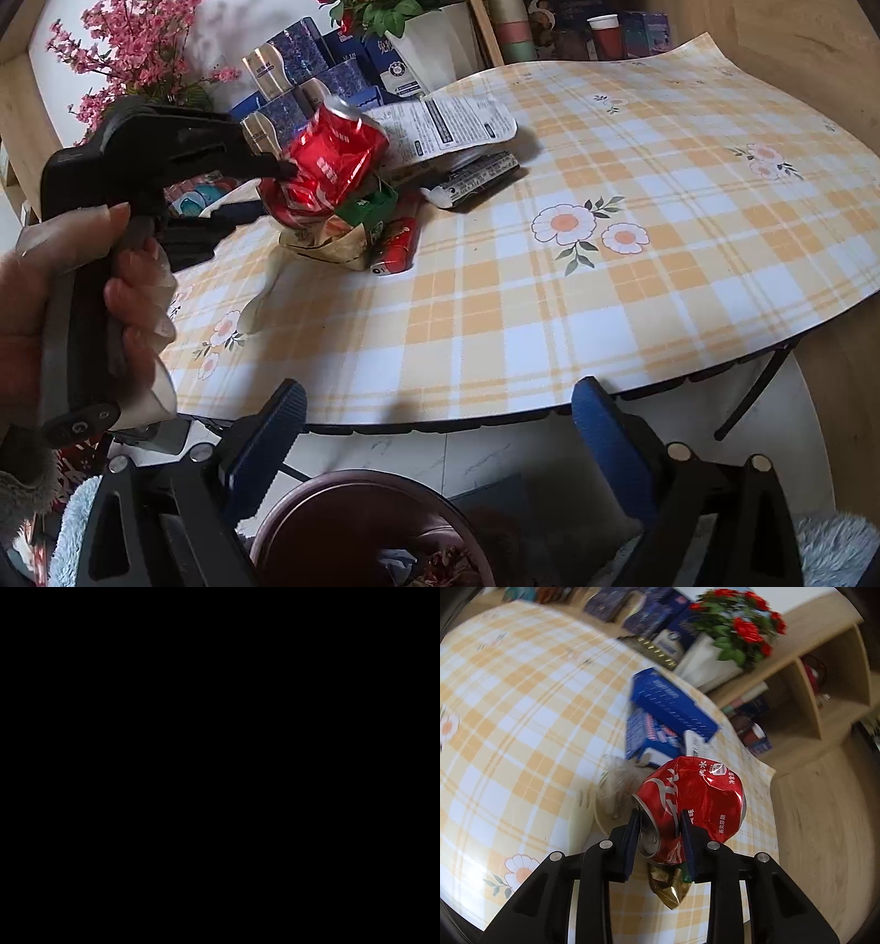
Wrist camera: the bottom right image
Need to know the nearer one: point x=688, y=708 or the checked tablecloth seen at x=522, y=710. the checked tablecloth seen at x=522, y=710
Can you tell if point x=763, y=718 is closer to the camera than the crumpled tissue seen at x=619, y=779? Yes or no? no
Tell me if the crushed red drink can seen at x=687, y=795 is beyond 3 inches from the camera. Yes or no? yes
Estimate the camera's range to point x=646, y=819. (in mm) 113 millimetres
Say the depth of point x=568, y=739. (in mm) 164 millimetres
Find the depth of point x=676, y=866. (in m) 0.143 metres
